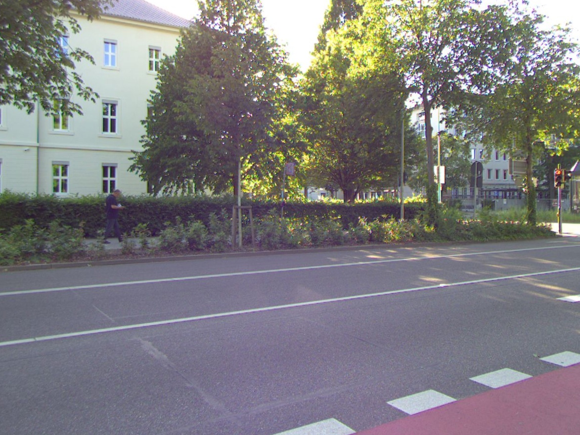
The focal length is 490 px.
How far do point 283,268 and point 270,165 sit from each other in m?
13.9

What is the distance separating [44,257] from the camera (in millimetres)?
11354

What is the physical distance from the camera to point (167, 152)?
78.7ft

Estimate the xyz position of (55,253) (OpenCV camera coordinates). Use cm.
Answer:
(-567, 85, 1159)

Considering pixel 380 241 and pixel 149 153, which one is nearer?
pixel 380 241

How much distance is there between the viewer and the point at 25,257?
36.4 feet

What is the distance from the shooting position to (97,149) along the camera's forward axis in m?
31.5

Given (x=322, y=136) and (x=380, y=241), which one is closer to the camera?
(x=380, y=241)

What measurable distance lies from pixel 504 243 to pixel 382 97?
8.59 m

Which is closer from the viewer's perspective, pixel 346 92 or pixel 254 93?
pixel 254 93

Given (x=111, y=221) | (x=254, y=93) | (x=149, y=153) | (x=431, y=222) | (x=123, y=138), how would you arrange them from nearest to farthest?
(x=254, y=93), (x=111, y=221), (x=431, y=222), (x=149, y=153), (x=123, y=138)

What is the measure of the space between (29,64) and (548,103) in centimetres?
1930

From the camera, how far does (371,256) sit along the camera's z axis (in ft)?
41.9

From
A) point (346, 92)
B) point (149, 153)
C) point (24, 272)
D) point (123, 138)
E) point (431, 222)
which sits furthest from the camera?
point (123, 138)

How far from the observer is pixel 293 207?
73.2 feet

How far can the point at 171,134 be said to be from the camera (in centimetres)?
2365

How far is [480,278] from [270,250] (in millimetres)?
6493

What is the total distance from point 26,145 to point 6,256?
2106 cm

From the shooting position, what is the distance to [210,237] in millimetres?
14471

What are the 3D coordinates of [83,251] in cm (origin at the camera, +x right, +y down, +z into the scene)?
(-525, 84, 1218)

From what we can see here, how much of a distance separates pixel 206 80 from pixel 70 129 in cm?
2075

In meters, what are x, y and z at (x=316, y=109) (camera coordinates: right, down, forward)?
(1.43, -5.65, 26.45)

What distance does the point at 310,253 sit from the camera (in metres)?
13.4
